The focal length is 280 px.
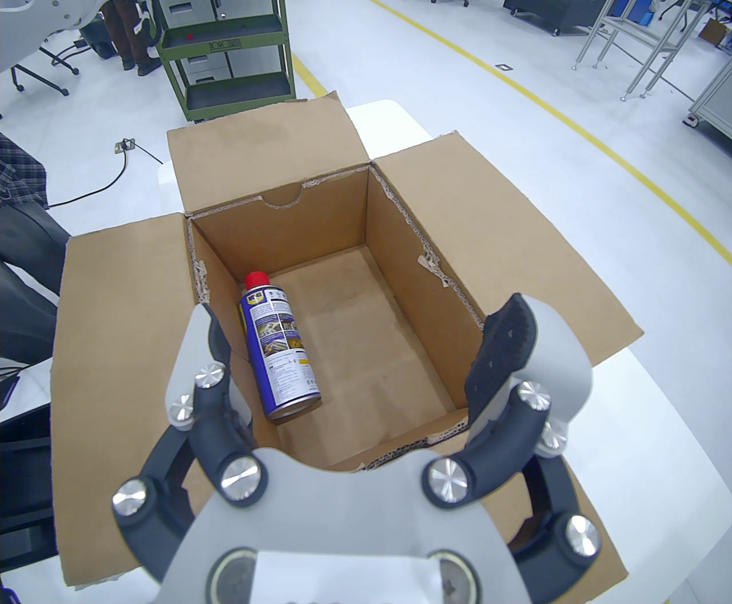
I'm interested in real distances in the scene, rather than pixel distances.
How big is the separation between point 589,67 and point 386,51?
6.389 feet

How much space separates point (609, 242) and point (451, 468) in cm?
181.8

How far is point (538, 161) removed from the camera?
1607 millimetres

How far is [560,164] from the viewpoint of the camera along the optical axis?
62.98 inches

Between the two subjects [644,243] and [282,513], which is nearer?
[282,513]

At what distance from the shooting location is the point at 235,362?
0.921 feet

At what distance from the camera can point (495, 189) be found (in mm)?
301

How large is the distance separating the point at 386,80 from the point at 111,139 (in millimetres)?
1995

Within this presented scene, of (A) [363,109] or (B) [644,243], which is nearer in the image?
(A) [363,109]

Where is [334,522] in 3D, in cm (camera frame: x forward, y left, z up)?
(5.0, 0.4, -4.4)

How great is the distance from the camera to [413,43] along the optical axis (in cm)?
241.3

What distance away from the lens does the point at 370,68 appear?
2.162m

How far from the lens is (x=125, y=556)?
0.156 m

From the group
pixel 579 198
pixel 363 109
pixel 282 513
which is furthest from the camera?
pixel 579 198

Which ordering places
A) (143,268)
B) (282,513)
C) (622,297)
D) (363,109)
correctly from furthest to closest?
(622,297) → (363,109) → (143,268) → (282,513)

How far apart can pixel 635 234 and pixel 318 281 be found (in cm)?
181.9

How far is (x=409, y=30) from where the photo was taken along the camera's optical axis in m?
2.574

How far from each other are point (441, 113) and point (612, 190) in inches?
46.50

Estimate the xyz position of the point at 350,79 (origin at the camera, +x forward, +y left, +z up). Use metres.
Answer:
(2.071, 0.049, 1.673)

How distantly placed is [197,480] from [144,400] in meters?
0.077

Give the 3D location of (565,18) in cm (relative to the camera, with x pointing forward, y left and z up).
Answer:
(245.8, -217.9, 284.6)

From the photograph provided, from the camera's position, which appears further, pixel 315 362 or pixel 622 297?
pixel 622 297

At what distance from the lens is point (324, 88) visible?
2.002 metres
